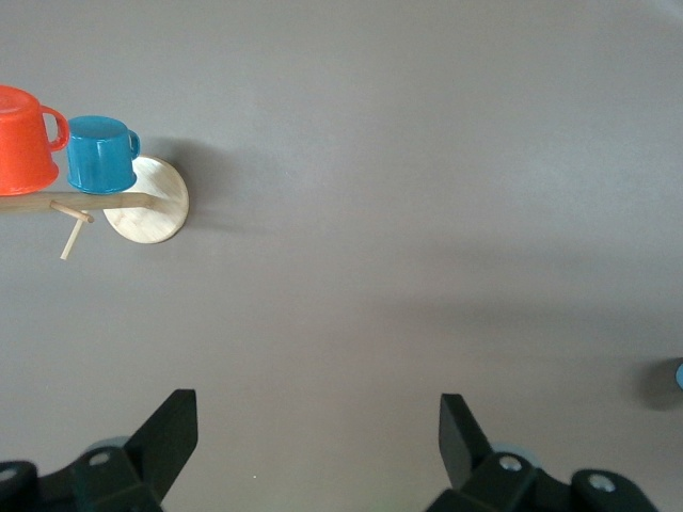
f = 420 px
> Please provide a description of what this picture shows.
The picture shows a red-orange mug and a blue mug beside a wooden stand with pegs and a round base, lying on a plain grey surface, with two black gripper fingers at the bottom edge.
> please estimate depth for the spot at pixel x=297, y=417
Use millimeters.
approximately 668 mm
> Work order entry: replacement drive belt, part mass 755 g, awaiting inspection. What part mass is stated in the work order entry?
755 g
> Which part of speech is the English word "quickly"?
An adverb
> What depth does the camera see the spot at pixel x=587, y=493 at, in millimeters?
approximately 93 mm
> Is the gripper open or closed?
The gripper is open.
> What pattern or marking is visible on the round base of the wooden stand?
The round base displays a light wood grain.
